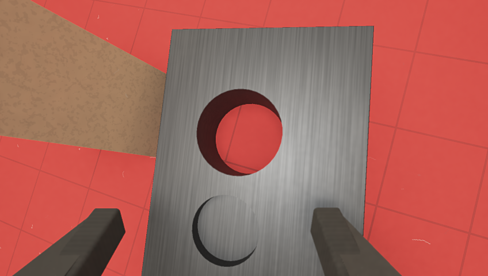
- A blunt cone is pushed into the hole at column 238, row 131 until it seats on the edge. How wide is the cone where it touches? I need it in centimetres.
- 4.3 cm
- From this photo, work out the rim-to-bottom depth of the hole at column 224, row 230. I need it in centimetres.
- 0.7 cm
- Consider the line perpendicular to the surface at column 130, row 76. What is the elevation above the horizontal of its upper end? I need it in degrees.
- 17 degrees
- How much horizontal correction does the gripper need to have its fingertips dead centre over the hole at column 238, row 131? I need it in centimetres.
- 3.8 cm
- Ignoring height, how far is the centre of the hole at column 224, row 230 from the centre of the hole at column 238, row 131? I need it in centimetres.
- 4.7 cm
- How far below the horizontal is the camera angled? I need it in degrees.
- 77 degrees
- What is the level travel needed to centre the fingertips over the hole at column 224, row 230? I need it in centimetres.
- 0.9 cm
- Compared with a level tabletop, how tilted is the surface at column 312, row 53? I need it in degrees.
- 0 degrees
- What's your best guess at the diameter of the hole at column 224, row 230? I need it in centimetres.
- 3.3 cm
